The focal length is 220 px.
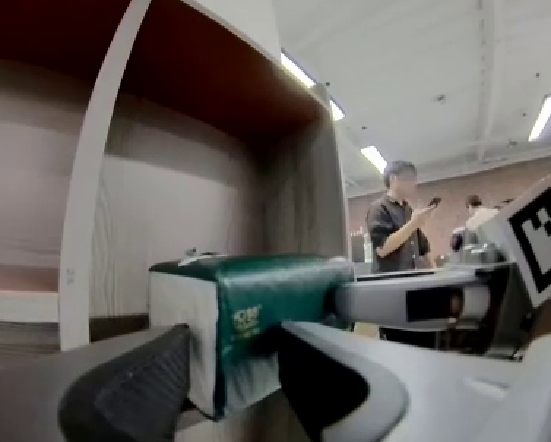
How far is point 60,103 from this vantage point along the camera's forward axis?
13.8 cm

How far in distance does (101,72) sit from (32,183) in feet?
0.470

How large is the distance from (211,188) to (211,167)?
0.094 ft

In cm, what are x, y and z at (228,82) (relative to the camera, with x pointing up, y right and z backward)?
(15.0, -4.5, -21.1)

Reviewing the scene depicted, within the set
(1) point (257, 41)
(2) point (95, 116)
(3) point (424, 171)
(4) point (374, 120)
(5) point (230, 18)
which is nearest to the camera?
(2) point (95, 116)

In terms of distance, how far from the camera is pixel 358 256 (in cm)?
222.6

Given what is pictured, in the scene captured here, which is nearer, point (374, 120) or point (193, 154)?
point (193, 154)

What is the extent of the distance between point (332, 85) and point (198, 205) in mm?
2570

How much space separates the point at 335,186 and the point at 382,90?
274.4 cm

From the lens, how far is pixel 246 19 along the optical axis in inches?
16.63

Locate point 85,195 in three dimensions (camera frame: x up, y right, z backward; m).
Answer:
(0.010, -0.072, -0.064)

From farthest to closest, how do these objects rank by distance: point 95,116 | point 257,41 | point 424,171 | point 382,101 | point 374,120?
point 424,171 → point 374,120 → point 382,101 → point 257,41 → point 95,116

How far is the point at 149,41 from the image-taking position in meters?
0.140

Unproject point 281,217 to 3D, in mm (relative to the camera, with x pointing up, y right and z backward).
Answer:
(5, 9, -319)

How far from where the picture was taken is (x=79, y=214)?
62 millimetres

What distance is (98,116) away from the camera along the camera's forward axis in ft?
0.229

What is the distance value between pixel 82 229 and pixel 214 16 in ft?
0.618

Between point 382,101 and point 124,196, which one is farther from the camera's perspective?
point 382,101

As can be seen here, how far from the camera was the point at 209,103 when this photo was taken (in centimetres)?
24.1

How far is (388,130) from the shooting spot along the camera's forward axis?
121.69 inches

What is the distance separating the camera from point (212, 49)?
16.5cm

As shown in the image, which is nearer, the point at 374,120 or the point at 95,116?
the point at 95,116

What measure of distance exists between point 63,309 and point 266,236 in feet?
0.938
